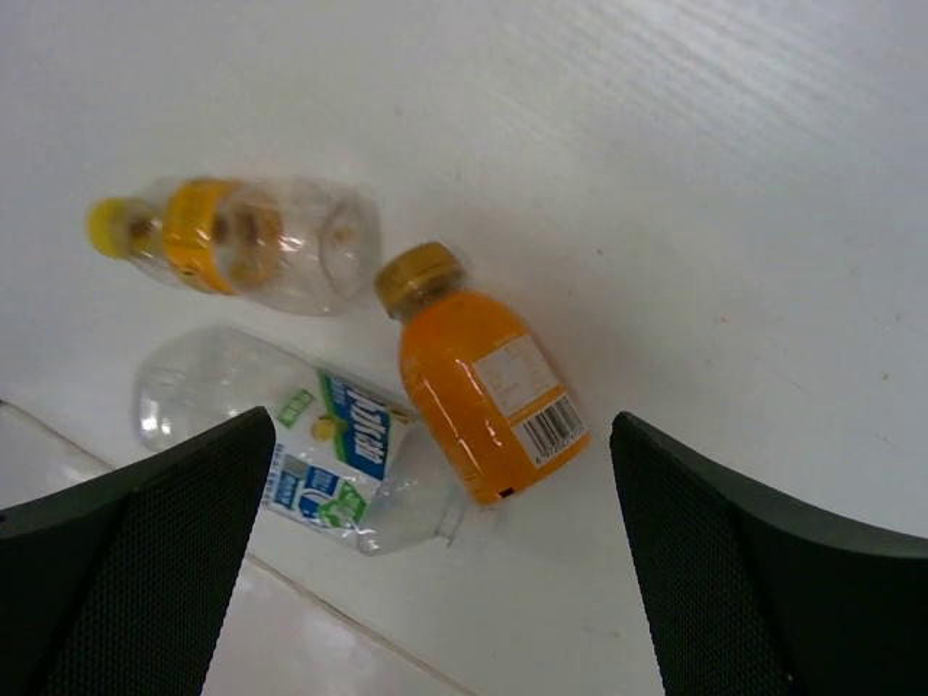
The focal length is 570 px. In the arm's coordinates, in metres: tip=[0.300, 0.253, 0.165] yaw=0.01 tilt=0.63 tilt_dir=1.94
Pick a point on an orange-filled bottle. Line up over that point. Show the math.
Orange-filled bottle: pixel (487, 395)
Spot straight below the gripper: (507, 328)
Offset right in the image ≈ -0.005 m
Offset up in the image ≈ -0.025 m
Image right, in the arm's axes = (cos(yaw), sin(yaw)) = (cos(0.01), sin(0.01)) = (1.000, 0.010)
Image up, in the arm's axes = (-sin(yaw), cos(yaw)) = (-0.010, 1.000)
Move = offset right * image right + offset up * image up = -0.005 * (1.000, 0.010) + (-0.025) * (-0.010, 1.000) = (-0.005, -0.025) m
New position = tip + move = (0.300, 0.253) + (-0.005, -0.025) = (0.295, 0.228) m
Length of the move = sqrt((-0.005)^2 + (-0.025)^2) = 0.025 m
Lined up before moving (within 0.02 m)? 0.025 >= 0.02, so no
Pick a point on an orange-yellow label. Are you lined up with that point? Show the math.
Orange-yellow label: pixel (189, 231)
Spot straight below the gripper: (507, 328)
Offset right in the image ≈ -0.142 m
Offset up in the image ≈ 0.038 m
Image right, in the arm's axes = (cos(yaw), sin(yaw)) = (cos(0.01), sin(0.01)) = (1.000, 0.010)
Image up, in the arm's axes = (-sin(yaw), cos(yaw)) = (-0.010, 1.000)
Move = offset right * image right + offset up * image up = -0.142 * (1.000, 0.010) + 0.038 * (-0.010, 1.000) = (-0.142, 0.037) m
New position = tip + move = (0.300, 0.253) + (-0.142, 0.037) = (0.158, 0.290) m
Length of the move = sqrt((-0.142)^2 + 0.037^2) = 0.147 m
Lined up (within 0.02 m)? 0.147 >= 0.02, so no
